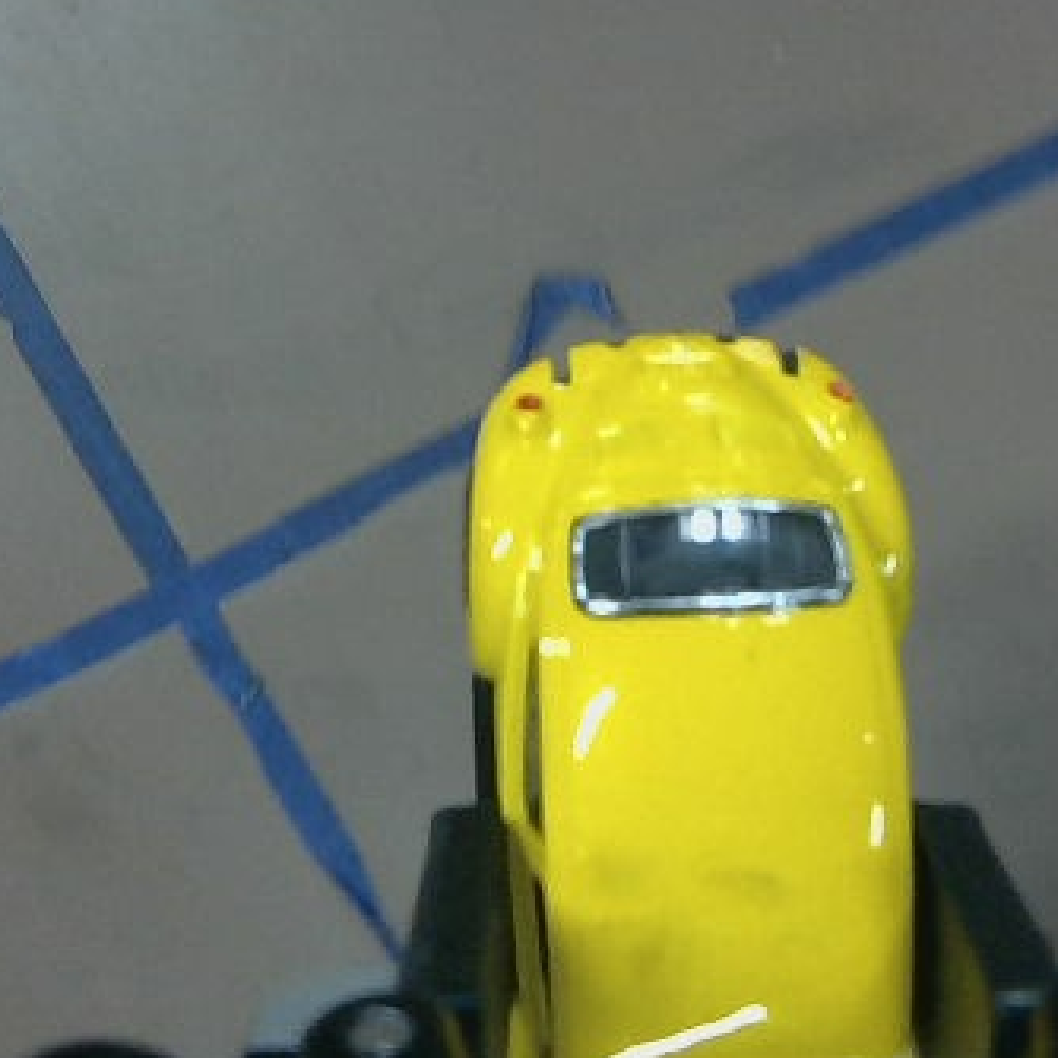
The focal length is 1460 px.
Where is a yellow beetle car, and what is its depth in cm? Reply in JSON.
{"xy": [692, 540], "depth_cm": 13.9}
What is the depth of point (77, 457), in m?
0.319
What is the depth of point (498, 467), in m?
0.152
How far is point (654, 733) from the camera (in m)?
0.134
